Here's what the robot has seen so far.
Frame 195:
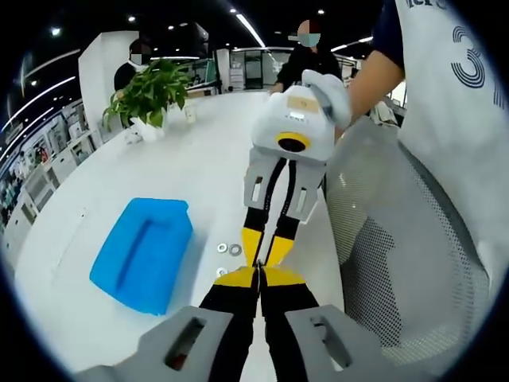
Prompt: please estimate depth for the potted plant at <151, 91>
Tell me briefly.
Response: About 40.1 cm.

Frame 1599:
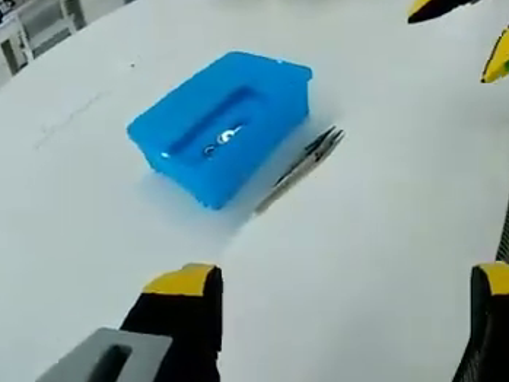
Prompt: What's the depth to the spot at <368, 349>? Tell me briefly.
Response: 17.3 cm from the camera.

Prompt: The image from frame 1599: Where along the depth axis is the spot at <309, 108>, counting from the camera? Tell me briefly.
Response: It's 33.4 cm away.

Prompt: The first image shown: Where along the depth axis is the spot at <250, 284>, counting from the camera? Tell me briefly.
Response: The camera is 8.5 cm from the spot at <250, 284>.

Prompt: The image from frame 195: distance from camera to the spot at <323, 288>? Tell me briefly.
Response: Maybe 17.5 cm.

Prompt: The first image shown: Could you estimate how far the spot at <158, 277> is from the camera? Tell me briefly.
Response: 14.6 cm.

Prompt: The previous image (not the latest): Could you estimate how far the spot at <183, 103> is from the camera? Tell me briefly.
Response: I'd say 58.5 cm.

